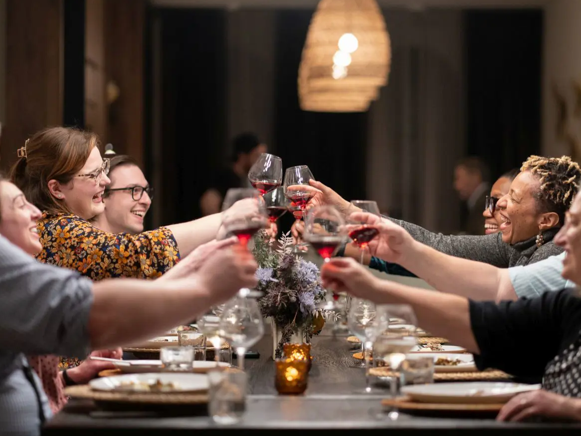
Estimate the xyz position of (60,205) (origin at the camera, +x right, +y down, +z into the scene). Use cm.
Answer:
(-84, -4, 345)

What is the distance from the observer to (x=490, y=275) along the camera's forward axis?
9.01 ft

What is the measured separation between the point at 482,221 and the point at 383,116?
2.96 m

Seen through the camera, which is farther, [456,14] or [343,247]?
[456,14]

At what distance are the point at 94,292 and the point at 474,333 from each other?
88 cm

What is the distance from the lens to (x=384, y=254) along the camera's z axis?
2.75 meters

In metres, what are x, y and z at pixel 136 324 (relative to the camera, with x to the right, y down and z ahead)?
(-0.29, 0.20, 1.79)

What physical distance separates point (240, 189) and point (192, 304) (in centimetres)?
30

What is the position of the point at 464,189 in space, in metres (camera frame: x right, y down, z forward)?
(1.71, -0.28, 9.20)

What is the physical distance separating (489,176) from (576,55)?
1730mm

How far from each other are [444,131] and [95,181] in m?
7.83

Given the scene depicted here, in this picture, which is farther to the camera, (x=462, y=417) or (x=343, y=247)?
(x=343, y=247)

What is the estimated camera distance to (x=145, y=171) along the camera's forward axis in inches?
411

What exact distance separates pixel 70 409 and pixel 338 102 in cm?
530

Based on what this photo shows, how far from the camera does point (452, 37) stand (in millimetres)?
10870

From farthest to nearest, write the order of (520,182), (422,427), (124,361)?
(520,182)
(124,361)
(422,427)

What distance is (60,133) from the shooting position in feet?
11.4

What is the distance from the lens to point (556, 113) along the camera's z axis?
10090 mm

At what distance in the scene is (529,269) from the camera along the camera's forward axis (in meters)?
2.66

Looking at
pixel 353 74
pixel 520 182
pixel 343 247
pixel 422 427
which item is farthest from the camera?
pixel 353 74

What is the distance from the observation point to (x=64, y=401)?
229 centimetres

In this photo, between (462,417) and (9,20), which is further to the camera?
(9,20)

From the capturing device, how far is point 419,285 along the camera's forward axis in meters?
5.57
